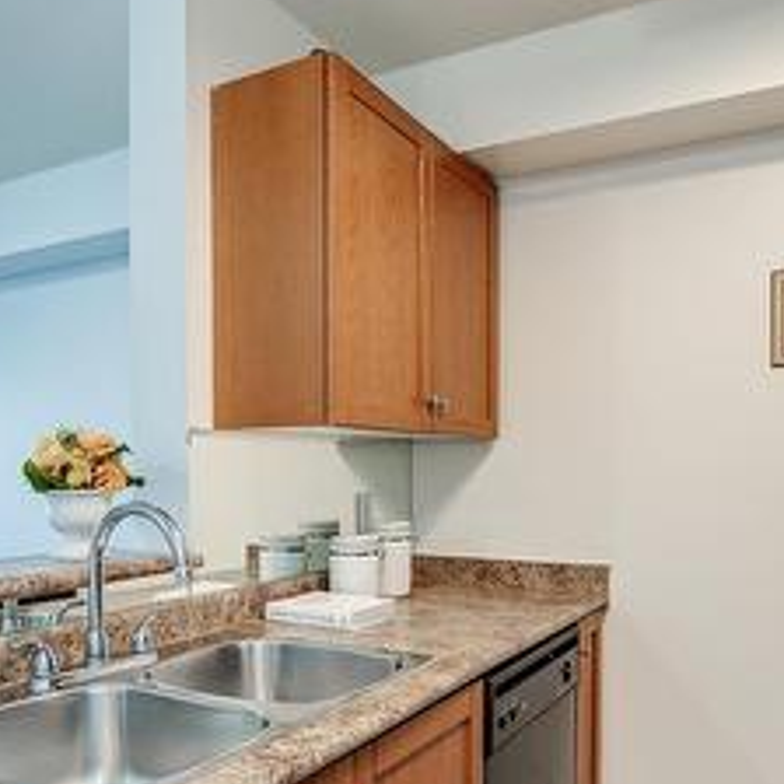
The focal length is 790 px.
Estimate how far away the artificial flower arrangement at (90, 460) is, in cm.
168.7
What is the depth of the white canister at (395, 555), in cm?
227.6
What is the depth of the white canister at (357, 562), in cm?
211.7
